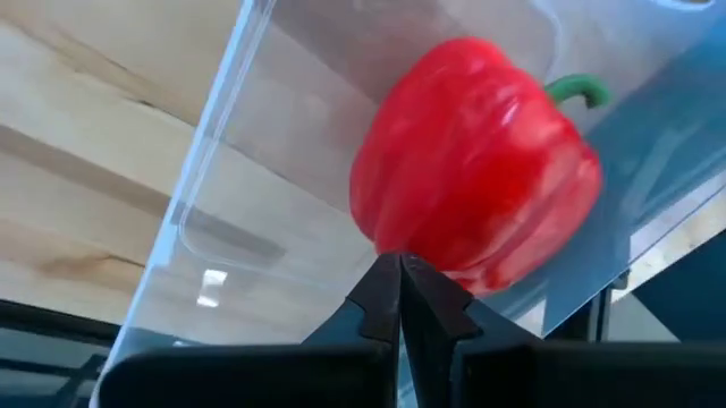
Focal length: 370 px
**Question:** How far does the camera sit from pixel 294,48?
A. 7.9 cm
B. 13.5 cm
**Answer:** B

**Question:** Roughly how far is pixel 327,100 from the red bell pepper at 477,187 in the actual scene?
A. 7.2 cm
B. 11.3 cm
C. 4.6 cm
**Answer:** A

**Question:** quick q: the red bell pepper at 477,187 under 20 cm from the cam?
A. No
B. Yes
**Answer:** B

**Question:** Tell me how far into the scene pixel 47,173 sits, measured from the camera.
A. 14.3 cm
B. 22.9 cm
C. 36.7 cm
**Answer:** A

